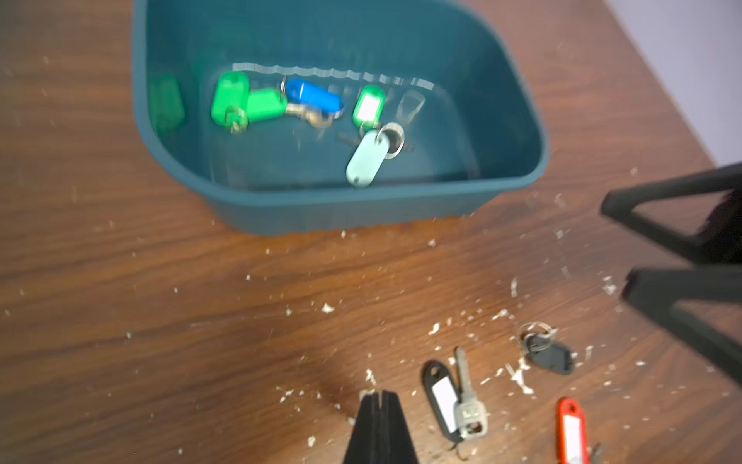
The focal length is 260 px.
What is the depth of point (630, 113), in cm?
40.1
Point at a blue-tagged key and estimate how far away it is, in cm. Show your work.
Position in the image: (305, 94)
Endpoints: (285, 86), (344, 109)
Span in the image = √((344 − 285)² + (109 − 86)²) = 63 px
Physical span ≈ 4.9 cm
Distance from the camera = focal length × physical span / span in the image = 260 × 4.9 / 63 = 20.2 cm
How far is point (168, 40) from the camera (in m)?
0.147
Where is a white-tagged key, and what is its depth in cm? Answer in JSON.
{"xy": [470, 410], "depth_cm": 17.7}
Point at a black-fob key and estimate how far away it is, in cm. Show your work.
Position in the image: (550, 356)
Endpoints: (544, 367), (554, 341)
Span in the image = √((554 − 544)² + (367 − 341)²) = 28 px
Physical span ≈ 2.3 cm
Distance from the camera = focal length × physical span / span in the image = 260 × 2.3 / 28 = 21.4 cm
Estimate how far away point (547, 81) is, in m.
0.355
